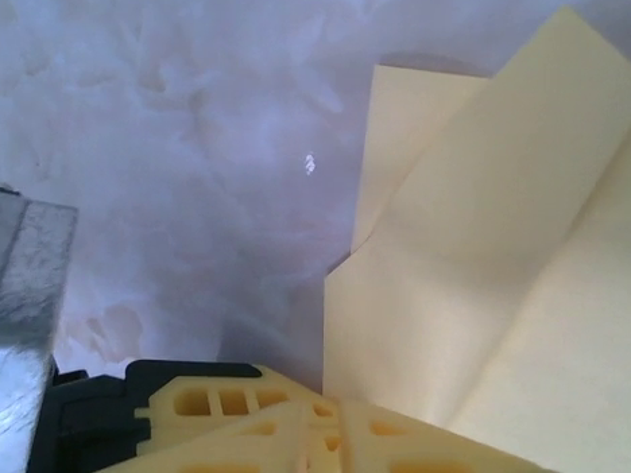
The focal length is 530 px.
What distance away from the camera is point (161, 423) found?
132mm

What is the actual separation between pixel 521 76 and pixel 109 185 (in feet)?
0.500

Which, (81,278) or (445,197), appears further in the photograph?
(81,278)

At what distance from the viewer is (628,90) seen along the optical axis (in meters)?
0.103

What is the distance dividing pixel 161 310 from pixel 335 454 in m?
0.089

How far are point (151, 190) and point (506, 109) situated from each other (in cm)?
12.4

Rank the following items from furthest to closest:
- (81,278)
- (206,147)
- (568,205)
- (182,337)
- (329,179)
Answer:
(81,278), (182,337), (206,147), (329,179), (568,205)

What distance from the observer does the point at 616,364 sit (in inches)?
4.54

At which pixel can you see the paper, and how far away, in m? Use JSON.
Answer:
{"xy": [564, 301], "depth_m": 0.119}

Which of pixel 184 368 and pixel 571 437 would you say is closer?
pixel 571 437

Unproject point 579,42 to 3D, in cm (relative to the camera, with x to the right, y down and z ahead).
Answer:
(5.4, -3.9, 10.5)

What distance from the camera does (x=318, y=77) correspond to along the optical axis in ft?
0.462

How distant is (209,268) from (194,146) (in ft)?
0.136

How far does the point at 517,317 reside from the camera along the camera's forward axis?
12.5 centimetres

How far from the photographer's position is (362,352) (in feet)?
0.502

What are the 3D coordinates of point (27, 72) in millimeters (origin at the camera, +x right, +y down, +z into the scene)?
(-118, -68, 216)

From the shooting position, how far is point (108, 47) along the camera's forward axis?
0.185 meters

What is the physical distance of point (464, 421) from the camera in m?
0.139
